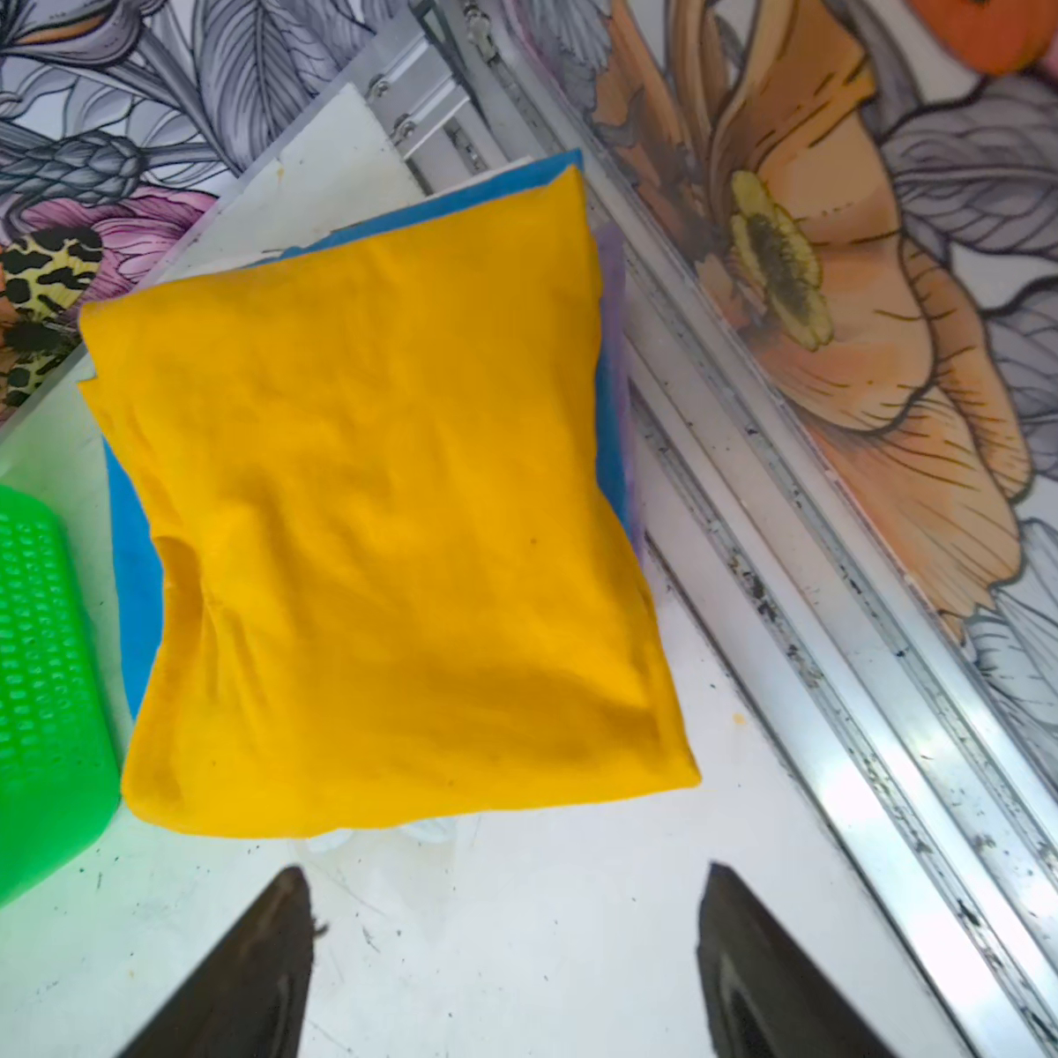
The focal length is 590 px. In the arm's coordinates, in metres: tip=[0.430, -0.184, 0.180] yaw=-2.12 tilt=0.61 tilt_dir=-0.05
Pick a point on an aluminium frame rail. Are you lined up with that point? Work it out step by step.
Aluminium frame rail: pixel (818, 567)
Spot straight below the gripper: (596, 749)
Gap right in the image: about 0.085 m
Gap up in the image: about 0.058 m
Image right, in the arm's axes = (cos(yaw), sin(yaw)) = (cos(-2.12), sin(-2.12)) = (-0.522, -0.853)
Image up, in the arm's axes = (-sin(yaw), cos(yaw)) = (0.853, -0.522)
Move = gap right * image right + gap up * image up = 0.085 * (-0.522, -0.853) + 0.058 * (0.853, -0.522) = (0.005, -0.103) m
New position = tip + move = (0.430, -0.184) + (0.005, -0.103) = (0.435, -0.287) m
Length of the move = sqrt(0.005^2 + (-0.103)^2) = 0.103 m
Lined up (within 0.02 m)? 0.103 >= 0.02, so no
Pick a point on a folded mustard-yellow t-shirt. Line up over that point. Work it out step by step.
Folded mustard-yellow t-shirt: pixel (389, 549)
Spot straight below the gripper: (596, 749)
Gap right in the image: about -0.073 m
Gap up in the image: about 0.061 m
Image right, in the arm's axes = (cos(yaw), sin(yaw)) = (cos(-2.12), sin(-2.12)) = (-0.522, -0.853)
Image up, in the arm's axes = (-sin(yaw), cos(yaw)) = (0.853, -0.522)
Move = gap right * image right + gap up * image up = -0.073 * (-0.522, -0.853) + 0.061 * (0.853, -0.522) = (0.090, 0.030) m
New position = tip + move = (0.430, -0.184) + (0.090, 0.030) = (0.520, -0.154) m
Length of the move = sqrt(0.090^2 + 0.030^2) = 0.095 m
Lined up to begin with (within 0.02 m)? 0.095 >= 0.02, so no
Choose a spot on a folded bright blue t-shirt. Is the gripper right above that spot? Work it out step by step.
Folded bright blue t-shirt: pixel (137, 587)
Spot straight below the gripper: (596, 749)
Gap right in the image: about -0.221 m
Gap up in the image: about 0.050 m
Image right, in the arm's axes = (cos(yaw), sin(yaw)) = (cos(-2.12), sin(-2.12)) = (-0.522, -0.853)
Image up, in the arm's axes = (-sin(yaw), cos(yaw)) = (0.853, -0.522)
Move = gap right * image right + gap up * image up = -0.221 * (-0.522, -0.853) + 0.050 * (0.853, -0.522) = (0.158, 0.162) m
New position = tip + move = (0.430, -0.184) + (0.158, 0.162) = (0.588, -0.022) m
Length of the move = sqrt(0.158^2 + 0.162^2) = 0.226 m
Lined up (within 0.02 m)? 0.226 >= 0.02, so no
